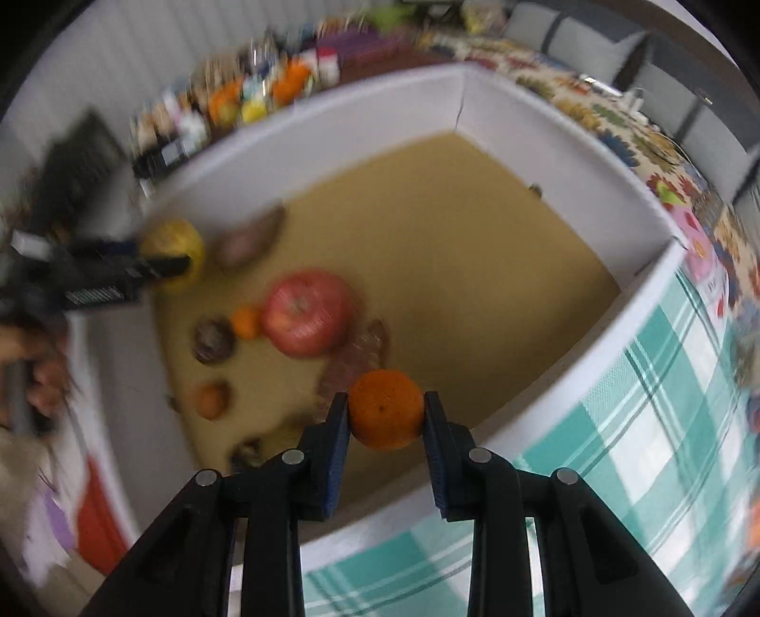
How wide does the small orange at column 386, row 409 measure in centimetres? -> 2.9 centimetres.
